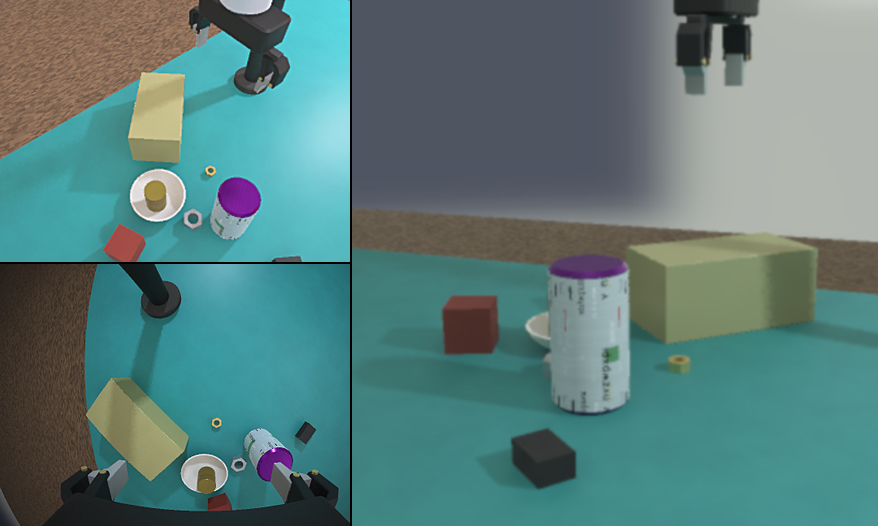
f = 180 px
### Roughly how far is the can at (266, 452) from the cylinder at (206, 480) in the actual scene?
It's about 14cm.

### Roughly how far is the nut at (219, 424) from the cube at (219, 503) in the actual scene?
It's about 19cm.

### Roughly how far is the box at (136, 427) from pixel (10, 365) in the actual scene?
It's about 250cm.

### Roughly how far is the block at (305, 432) from the bowl at (200, 462) in the actual scene?
It's about 25cm.

### Roughly how far is pixel (155, 349) from pixel (348, 356) in the actual scene?
It's about 49cm.

